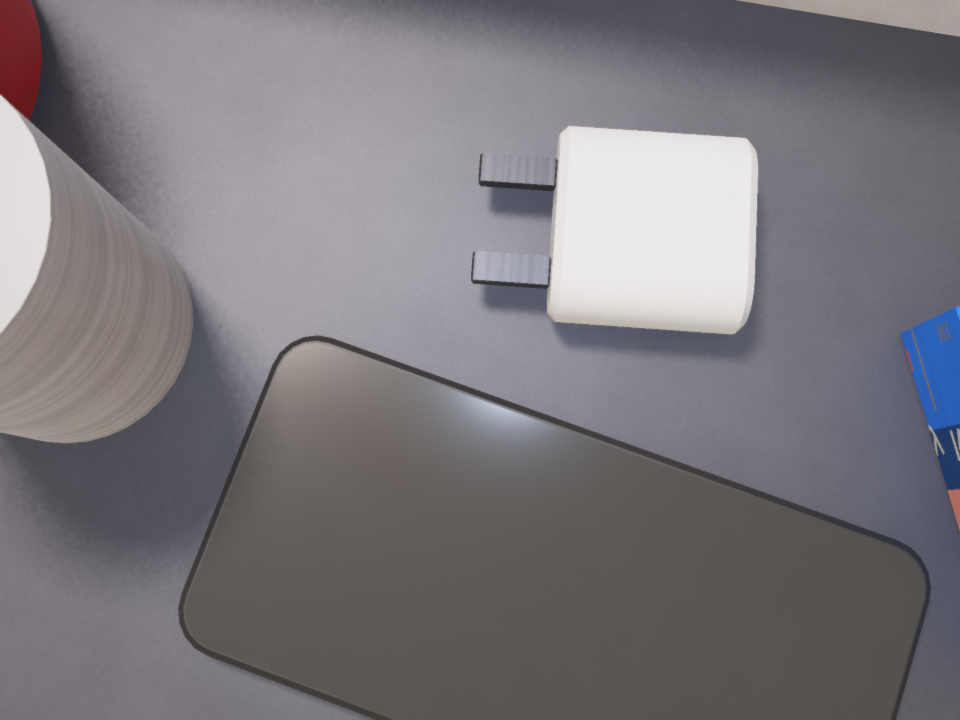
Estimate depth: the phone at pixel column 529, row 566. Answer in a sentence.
By my estimate, the phone at pixel column 529, row 566 is 21.6 centimetres from the camera.
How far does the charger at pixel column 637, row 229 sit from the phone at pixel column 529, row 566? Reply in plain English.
Straight-line distance, the phone at pixel column 529, row 566 to the charger at pixel column 637, row 229: 7.3 centimetres.
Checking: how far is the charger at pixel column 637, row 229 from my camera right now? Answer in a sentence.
The camera is separated from the charger at pixel column 637, row 229 by 21.5 centimetres.
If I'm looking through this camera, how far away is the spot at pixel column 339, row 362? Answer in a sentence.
Seen from the camera, the spot at pixel column 339, row 362 lies at a depth of 22.3 centimetres.
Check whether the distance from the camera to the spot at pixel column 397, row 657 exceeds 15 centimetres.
Yes.
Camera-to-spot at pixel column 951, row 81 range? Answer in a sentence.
The image puts the spot at pixel column 951, row 81 at a depth of 24.2 centimetres.
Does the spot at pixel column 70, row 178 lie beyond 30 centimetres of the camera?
No.
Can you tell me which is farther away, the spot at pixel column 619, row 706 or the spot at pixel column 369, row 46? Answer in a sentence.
In terms of distance to the camera, between the spot at pixel column 619, row 706 and the spot at pixel column 369, row 46 the larger belongs to the spot at pixel column 369, row 46.
